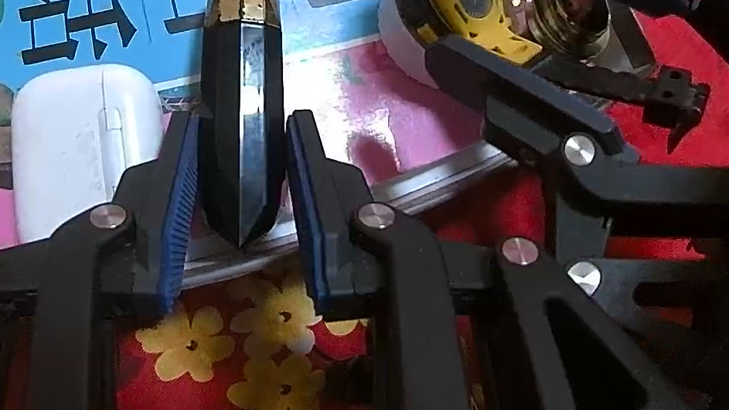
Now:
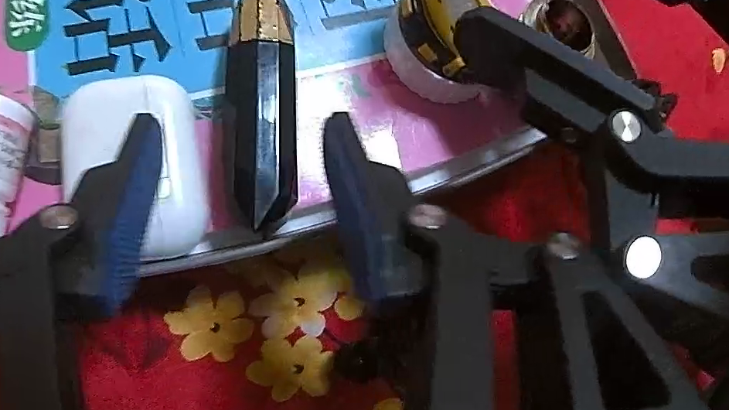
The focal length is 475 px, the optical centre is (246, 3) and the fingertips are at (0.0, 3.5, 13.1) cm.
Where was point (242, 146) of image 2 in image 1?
[221, 145]
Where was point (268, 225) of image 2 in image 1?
[248, 240]
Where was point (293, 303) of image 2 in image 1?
[278, 318]
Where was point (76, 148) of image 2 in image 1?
[27, 148]
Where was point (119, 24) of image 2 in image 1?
[79, 5]
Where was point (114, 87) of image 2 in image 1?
[68, 79]
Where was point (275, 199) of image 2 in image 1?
[256, 209]
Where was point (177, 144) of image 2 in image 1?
[139, 142]
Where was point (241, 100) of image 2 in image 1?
[220, 91]
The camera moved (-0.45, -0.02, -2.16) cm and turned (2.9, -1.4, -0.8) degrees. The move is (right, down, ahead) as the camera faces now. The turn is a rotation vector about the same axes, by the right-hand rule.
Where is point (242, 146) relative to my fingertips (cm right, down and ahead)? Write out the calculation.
Same point in image 1: (221, 145)
Lens distortion: small
Without the rotation = (221, 145) rotated by (-2.9, 1.4, 0.8) degrees = (230, 171)
Shift in y = 171 - 146 = 25 px
Pixels from centre = 171 - 3 = 168 px
Depth = (focal length * move down - pixels from centre * move ahead) / shift = (475 * (-0.02) - 168 * (-2.16)) / 25 = (-9.5 - (-362.88)) / 25 = 353.38 / 25 = 14.1 cm
Right of the camera = (x - centre x) * depth / focal length = (242 - 246) * 14.1 / 475 = -0.1 cm
Down from the camera = (y - centre y) * depth / focal length = (146 - 3) * 14.1 / 475 = 4.2 cm
From the fingertips = (right, down, depth) - fingertips = (-0.1, 4.2, 14.1) - (0.0, 3.5, 13.1) = (-0.1, 0.7, 1.0) cm
If I closed now, would that point be between the fingertips? maybe
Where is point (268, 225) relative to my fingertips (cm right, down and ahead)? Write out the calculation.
Same point in image 1: (248, 240)
Lens distortion: noticeable, but triangulation still works here
Without the rotation = (248, 240) rotated by (-2.9, 1.4, 0.8) degrees = (256, 271)
Shift in y = 271 - 225 = 46 px
Pixels from centre = 271 - 3 = 268 px
Depth = (focal length * move down - pixels from centre * move ahead) / shift = (475 * (-0.02) - 268 * (-2.16)) / 46 = (-9.5 - (-578.88)) / 46 = 569.38 / 46 = 12.4 cm
Right of the camera ~ 0.6 cm
Down from the camera ~ 6.3 cm
From the fingertips = (right, down, depth) - fingertips = (0.6, 6.3, 12.4) - (0.0, 3.5, 13.1) = (0.6, 2.8, -0.7) cm
If I closed now, would that point be between the fingertips? no
